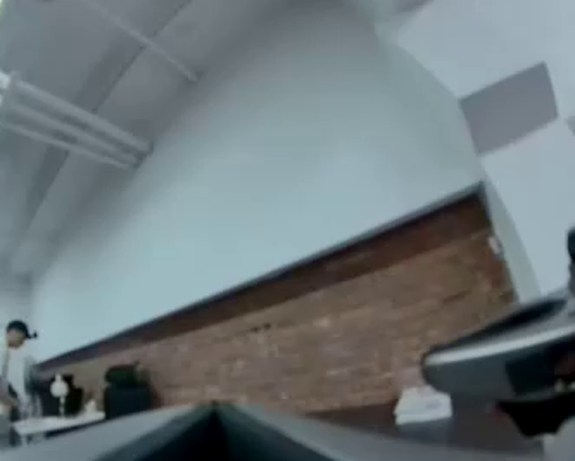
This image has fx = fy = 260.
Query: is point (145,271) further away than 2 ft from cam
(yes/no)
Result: yes
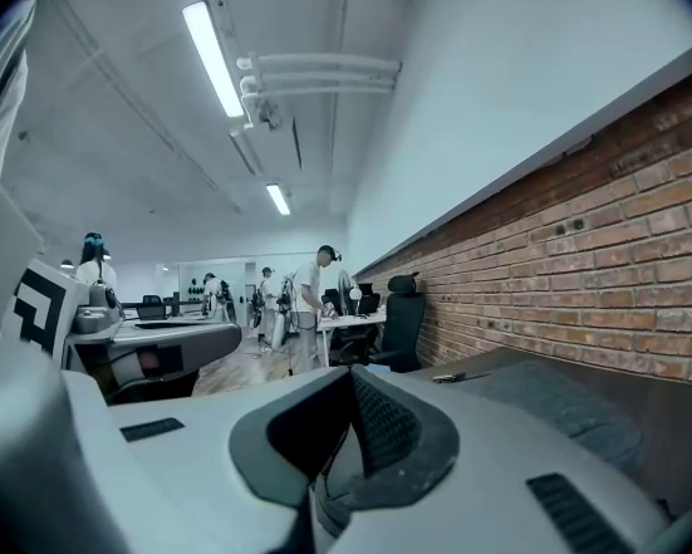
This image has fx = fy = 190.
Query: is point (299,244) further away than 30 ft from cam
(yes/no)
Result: no
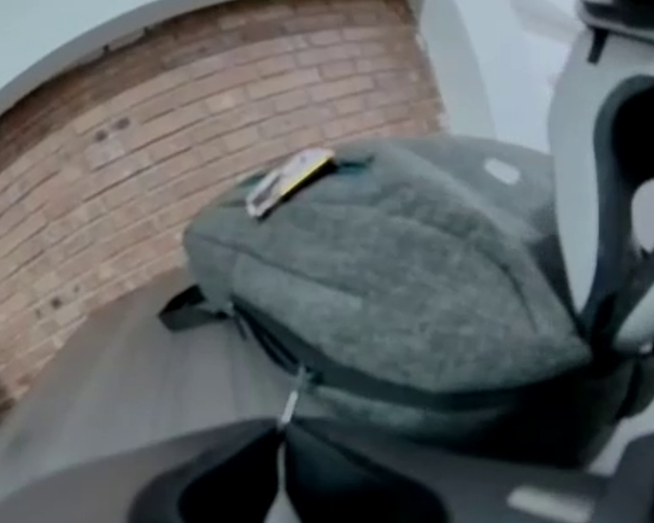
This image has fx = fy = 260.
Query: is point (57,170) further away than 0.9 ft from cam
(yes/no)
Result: yes
